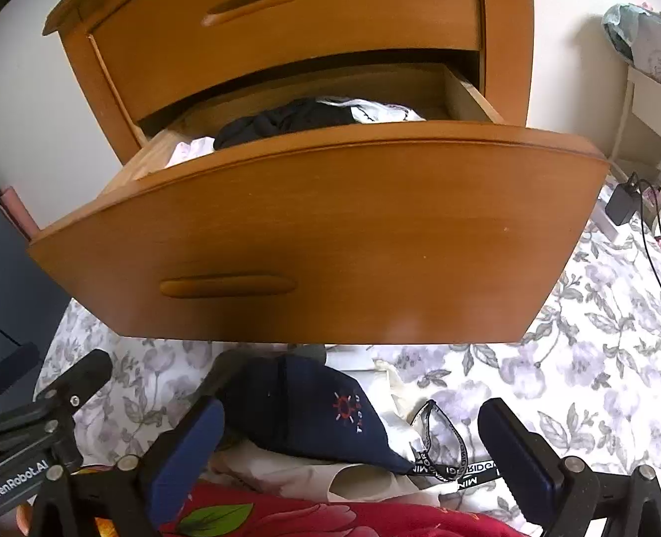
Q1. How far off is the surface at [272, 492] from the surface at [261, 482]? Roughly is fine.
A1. 1 cm

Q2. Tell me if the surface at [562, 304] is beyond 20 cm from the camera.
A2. yes

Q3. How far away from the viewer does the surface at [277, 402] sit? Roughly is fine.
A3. 20 cm

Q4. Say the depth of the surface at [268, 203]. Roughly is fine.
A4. 12 cm

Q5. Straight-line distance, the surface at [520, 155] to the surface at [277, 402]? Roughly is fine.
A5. 20 cm

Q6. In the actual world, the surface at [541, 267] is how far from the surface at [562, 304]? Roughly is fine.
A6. 27 cm

